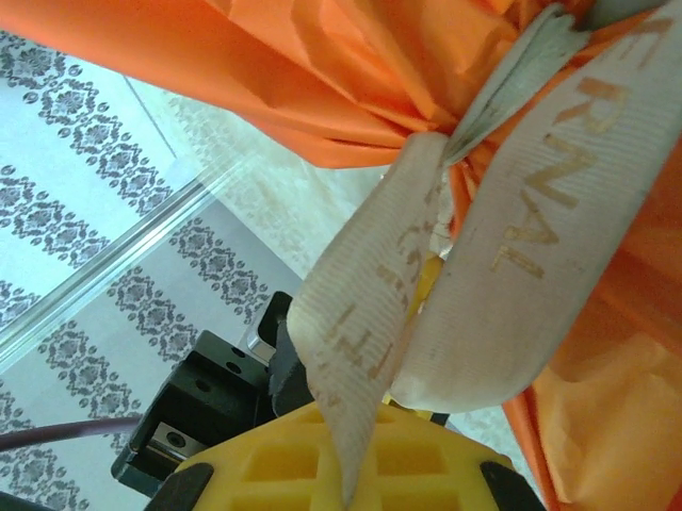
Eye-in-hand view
### Which is farther out, the spot at (x=162, y=266) or the spot at (x=151, y=21)?
The spot at (x=162, y=266).

### In the actual world, the spot at (x=96, y=131) is how far from the spot at (x=291, y=21)?
About 22.6 inches.

### delta depth the spot at (x=96, y=131) vs the spot at (x=368, y=297)?
About 18.9 inches.

### Depth reading at the spot at (x=291, y=21)?
About 3.1 inches.

### What depth would a depth sensor at the camera report for the spot at (x=87, y=397)?
About 25.9 inches.

### Give me the depth of the spot at (x=281, y=431).
About 2.9 inches.

